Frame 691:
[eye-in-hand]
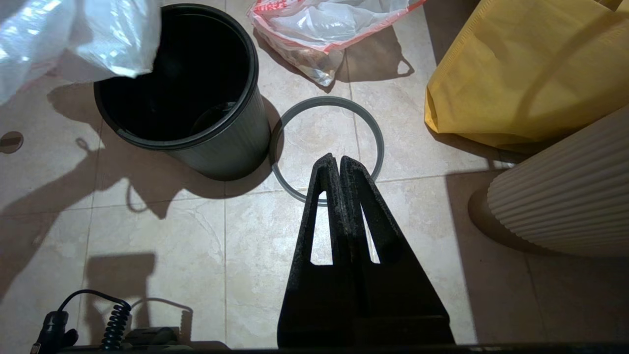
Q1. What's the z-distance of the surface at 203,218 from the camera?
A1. about 0.689 metres

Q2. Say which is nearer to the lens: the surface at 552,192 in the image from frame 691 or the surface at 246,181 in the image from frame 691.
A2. the surface at 552,192 in the image from frame 691

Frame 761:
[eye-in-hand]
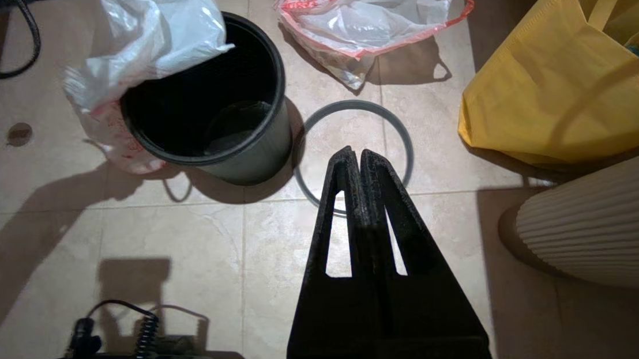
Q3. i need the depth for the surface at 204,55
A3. about 0.528 metres

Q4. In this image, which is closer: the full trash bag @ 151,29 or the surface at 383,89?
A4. the full trash bag @ 151,29

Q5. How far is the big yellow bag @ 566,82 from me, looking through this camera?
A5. about 0.514 metres

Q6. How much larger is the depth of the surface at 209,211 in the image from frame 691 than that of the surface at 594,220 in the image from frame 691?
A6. about 0.300 metres

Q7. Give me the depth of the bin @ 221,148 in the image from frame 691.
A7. about 0.523 metres

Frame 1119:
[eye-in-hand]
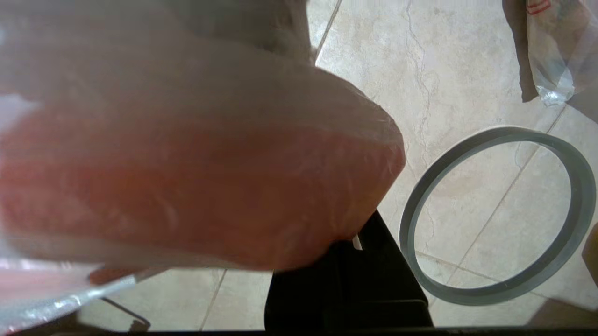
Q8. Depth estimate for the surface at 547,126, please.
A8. about 0.358 metres

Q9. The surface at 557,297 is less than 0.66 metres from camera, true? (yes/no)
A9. yes

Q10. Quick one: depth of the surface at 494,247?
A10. about 0.417 metres

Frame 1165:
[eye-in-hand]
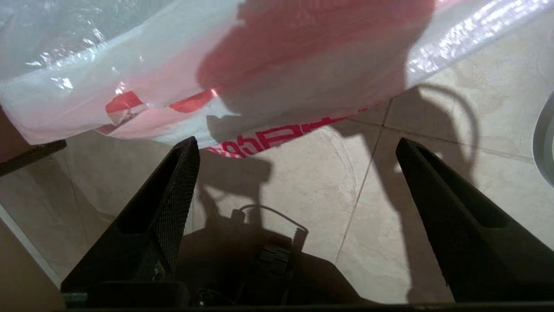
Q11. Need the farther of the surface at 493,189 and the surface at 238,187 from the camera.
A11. the surface at 238,187

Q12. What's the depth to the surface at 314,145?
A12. about 0.449 metres

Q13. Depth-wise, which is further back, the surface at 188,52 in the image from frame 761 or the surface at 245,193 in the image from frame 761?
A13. the surface at 245,193 in the image from frame 761

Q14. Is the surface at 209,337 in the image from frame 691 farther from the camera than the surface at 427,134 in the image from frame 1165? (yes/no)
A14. yes

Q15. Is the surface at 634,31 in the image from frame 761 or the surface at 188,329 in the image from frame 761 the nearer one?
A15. the surface at 634,31 in the image from frame 761

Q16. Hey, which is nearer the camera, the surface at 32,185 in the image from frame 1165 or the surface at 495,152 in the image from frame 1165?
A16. the surface at 495,152 in the image from frame 1165

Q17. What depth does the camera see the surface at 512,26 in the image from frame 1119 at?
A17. about 0.317 metres

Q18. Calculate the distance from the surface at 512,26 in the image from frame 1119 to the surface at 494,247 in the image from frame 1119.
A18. about 0.282 metres

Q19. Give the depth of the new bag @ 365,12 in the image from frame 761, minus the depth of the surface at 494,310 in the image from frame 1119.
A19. 0.250 metres

